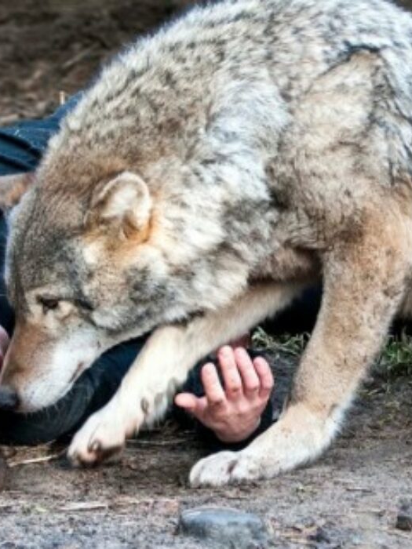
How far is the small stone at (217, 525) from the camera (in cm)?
403.9
